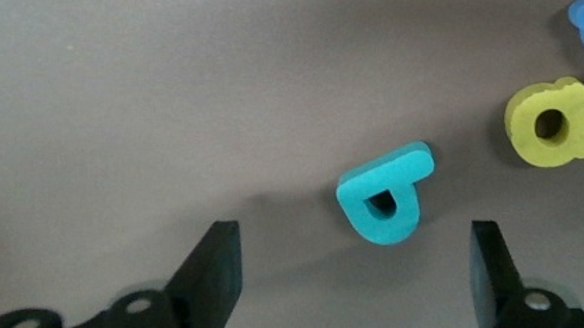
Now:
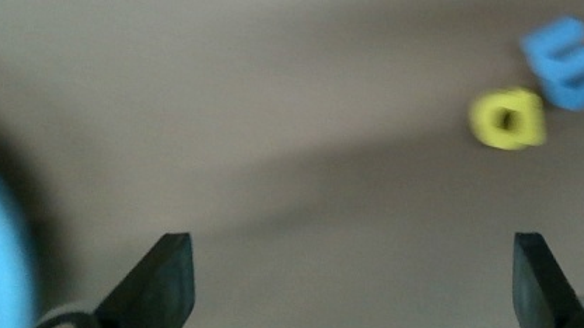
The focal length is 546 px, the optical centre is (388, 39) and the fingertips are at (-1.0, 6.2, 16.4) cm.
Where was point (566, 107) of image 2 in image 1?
out of view
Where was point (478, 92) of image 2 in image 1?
[508, 87]
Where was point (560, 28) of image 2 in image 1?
out of view
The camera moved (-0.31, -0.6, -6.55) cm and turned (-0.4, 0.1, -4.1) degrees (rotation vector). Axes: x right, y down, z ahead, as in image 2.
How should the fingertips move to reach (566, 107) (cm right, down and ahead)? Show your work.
Match in image 1: out of view, so can't triangulate
Depth by eye ≈ 22.6 cm
Right of the camera = (x - centre x) · depth / focal length = (566 - 388) · 22.6 / 546 = 7.4 cm
Down from the camera = (y - centre y) · depth / focal length = (107 - 39) · 22.6 / 546 = 2.8 cm
Offset = (right, down, depth) - fingertips = (7.4, 2.8, 22.6) - (-1.0, 6.2, 16.4) = (8.4, -3.4, 6.2) cm
Would closing now pinch that exact spot? no
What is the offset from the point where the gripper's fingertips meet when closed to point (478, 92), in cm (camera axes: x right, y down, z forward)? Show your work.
Match in image 1: (508, 87)
Lens distortion: small
Without the rotation = (508, 87) rotated by (0.4, -0.1, 4.1) degrees = (503, 92)
Parallax in x = 503 - 478 = 25 px
Pixels from centre = 503 - 388 = 115 px
Depth = (focal length · move right - pixels from centre · move ahead) / parallax = (546 · (-0.31) - 115 · (-6.55)) / 25 = (-169.26 - (-753.25)) / 25 = 583.99 / 25 = 23.4 cm
Right of the camera = (x - centre x) · depth / focal length = (478 - 388) · 23.4 / 546 = 3.9 cm
Down from the camera = (y - centre y) · depth / focal length = (92 - 39) · 23.4 / 546 = 2.3 cm
Offset = (right, down, depth) - fingertips = (3.9, 2.3, 23.4) - (-1.0, 6.2, 16.4) = (4.9, -3.9, 7.0) cm
Would closing now pinch that exact spot? no
